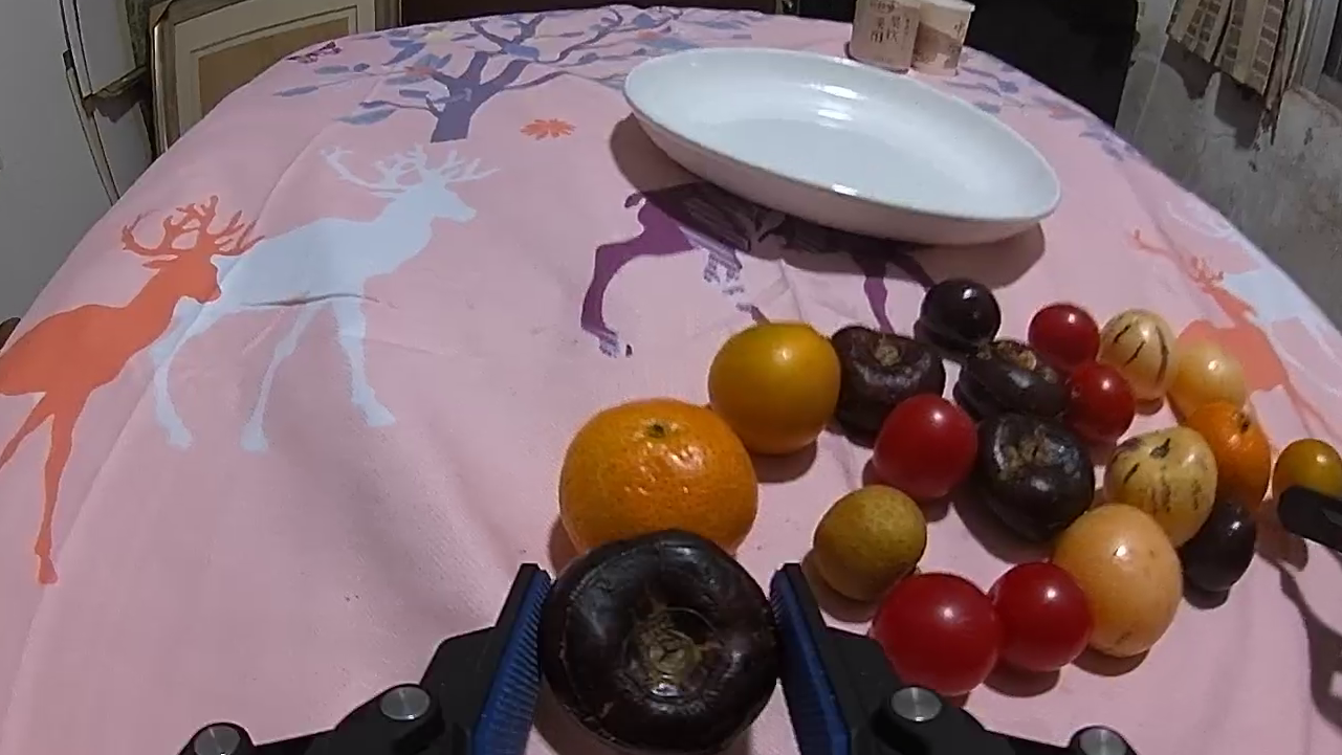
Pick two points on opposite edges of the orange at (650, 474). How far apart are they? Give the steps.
Actual size ~ 4.5 cm
Edge pixels: (559, 474), (756, 475)
Size in the image = sqrt((756 - 559)**2 + (475 - 474)**2) = 197 px
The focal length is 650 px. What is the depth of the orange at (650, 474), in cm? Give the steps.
Distance = focal length * actual size / size in the image = 650 * 4.5 / 197 = 14.8 cm
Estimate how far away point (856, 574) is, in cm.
14.8
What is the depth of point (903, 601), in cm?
13.3
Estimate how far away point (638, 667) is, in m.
0.101
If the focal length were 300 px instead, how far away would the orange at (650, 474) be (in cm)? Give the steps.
Distance = focal length * actual size / size in the image = 300 * 4.5 / 197 = 6.9 cm
